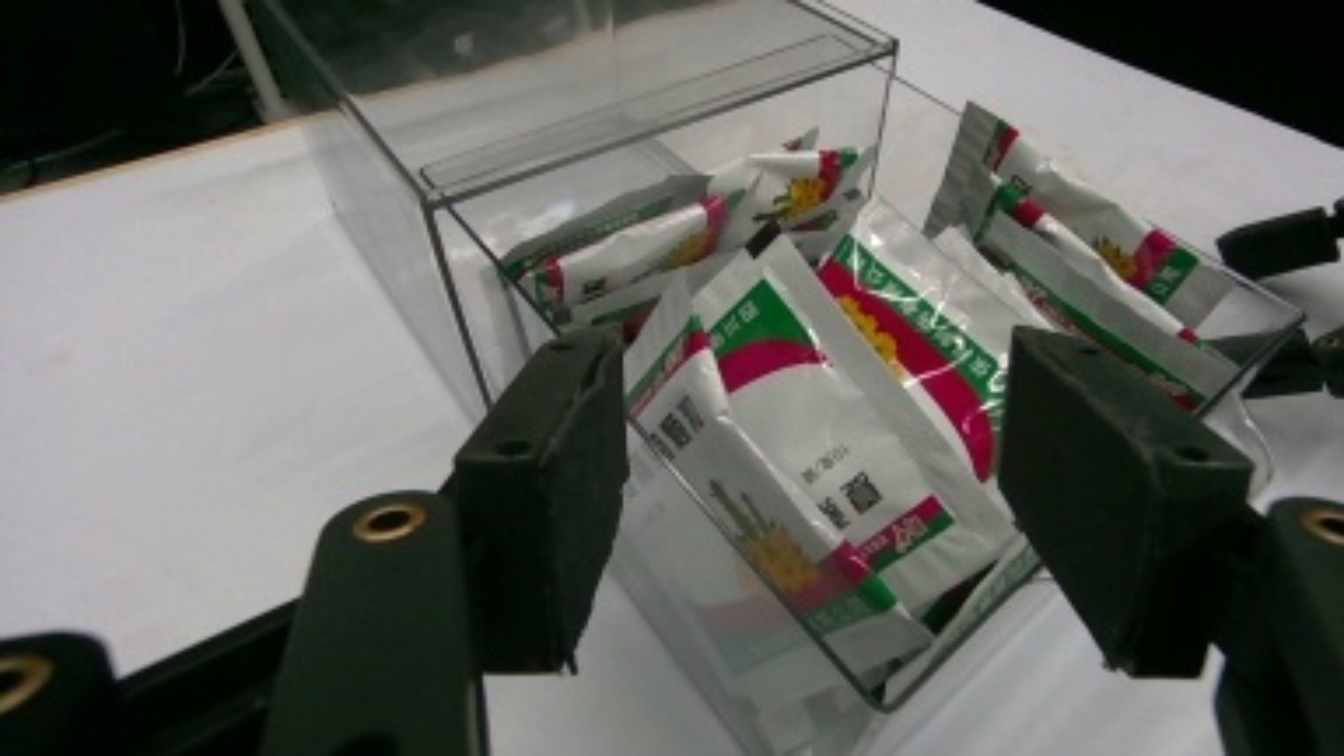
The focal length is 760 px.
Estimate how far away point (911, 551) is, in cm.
15.6
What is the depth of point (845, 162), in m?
0.255
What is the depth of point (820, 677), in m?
0.150
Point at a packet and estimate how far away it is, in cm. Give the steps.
Pixel: (838, 425)
Edges: (719, 274), (957, 581)
Span in pixels = sqrt((957 - 719)^2 + (581 - 274)^2) = 388 px
Physical span: about 8.2 cm
Distance = focal length * physical span / span in pixels = 760 * 8.2 / 388 = 16.1 cm
